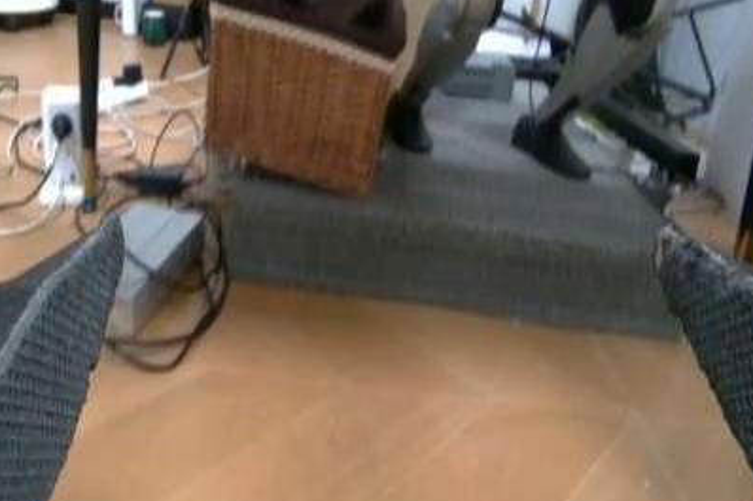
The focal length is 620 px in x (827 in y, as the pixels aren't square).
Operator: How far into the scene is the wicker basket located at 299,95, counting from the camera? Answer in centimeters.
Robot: 100.2 cm.
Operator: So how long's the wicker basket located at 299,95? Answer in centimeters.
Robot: 28.8 cm.
